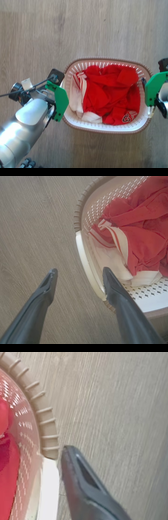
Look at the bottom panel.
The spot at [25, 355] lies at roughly 12 inches from the camera.
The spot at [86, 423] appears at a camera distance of 13 inches.
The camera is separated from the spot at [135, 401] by 13 inches.
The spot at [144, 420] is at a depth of 13 inches.
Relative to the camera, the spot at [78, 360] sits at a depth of 13 inches.
